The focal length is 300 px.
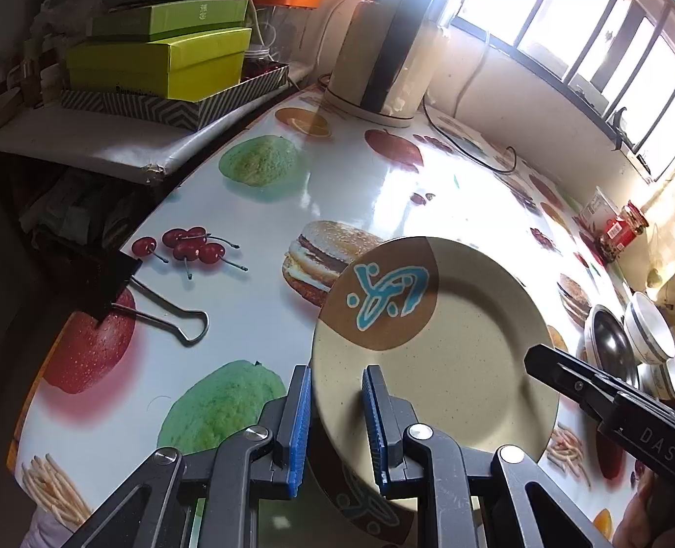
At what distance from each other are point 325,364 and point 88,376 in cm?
13.7

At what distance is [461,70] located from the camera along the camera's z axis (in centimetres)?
48.2

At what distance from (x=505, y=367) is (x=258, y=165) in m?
0.252

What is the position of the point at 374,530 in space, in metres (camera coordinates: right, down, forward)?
(0.017, 0.110, 0.095)

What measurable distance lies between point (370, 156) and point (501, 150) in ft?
1.330

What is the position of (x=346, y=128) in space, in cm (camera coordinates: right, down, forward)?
(1.1, -18.4, 35.0)

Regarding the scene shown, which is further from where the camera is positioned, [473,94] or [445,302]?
[473,94]

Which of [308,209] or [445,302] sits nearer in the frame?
[445,302]

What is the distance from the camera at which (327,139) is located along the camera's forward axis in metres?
0.318

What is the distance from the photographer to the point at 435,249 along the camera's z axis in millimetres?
167

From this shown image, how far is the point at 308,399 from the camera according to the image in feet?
0.329

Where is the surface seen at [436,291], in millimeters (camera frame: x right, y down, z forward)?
(55, 9, 161)

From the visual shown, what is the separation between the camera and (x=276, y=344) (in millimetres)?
167

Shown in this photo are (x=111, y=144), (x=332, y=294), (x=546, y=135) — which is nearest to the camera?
(x=332, y=294)

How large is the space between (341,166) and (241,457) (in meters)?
0.275

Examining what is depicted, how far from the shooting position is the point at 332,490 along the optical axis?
4.00 inches

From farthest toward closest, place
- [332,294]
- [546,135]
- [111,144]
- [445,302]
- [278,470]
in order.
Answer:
1. [546,135]
2. [111,144]
3. [445,302]
4. [332,294]
5. [278,470]

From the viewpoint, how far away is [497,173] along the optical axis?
1.412 ft

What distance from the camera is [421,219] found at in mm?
274

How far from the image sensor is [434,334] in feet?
0.487

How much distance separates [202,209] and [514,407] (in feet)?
0.816

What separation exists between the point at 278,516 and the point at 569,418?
0.253 metres

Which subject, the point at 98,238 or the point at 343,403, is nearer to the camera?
the point at 343,403
